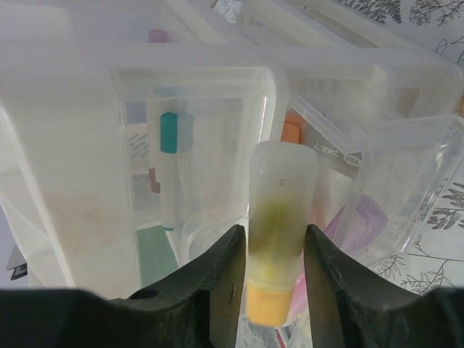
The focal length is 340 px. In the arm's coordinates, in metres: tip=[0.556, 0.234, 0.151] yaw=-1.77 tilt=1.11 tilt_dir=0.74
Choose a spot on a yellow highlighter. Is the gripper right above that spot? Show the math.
Yellow highlighter: pixel (283, 161)
Where the gripper would land: (343, 213)
Offset right in the image: about 0.018 m, ignoring height (the point only appears left of the landing spot because of the viewpoint)
Offset up in the image: about 0.036 m
Image right, in the arm's axes = (cos(yaw), sin(yaw)) = (cos(-1.77), sin(-1.77)) = (-0.198, -0.980)
Image up, in the arm's axes = (-sin(yaw), cos(yaw)) = (0.980, -0.198)
Move = offset right * image right + offset up * image up = 0.018 * (-0.198, -0.980) + 0.036 * (0.980, -0.198) = (0.032, -0.025) m
Target = tip + move = (0.556, 0.234) + (0.032, -0.025) = (0.588, 0.209) m
Distance to move = sqrt(0.032^2 + (-0.025)^2) = 0.041 m
Lined up (within 0.02 m)? 0.041 >= 0.02, so no
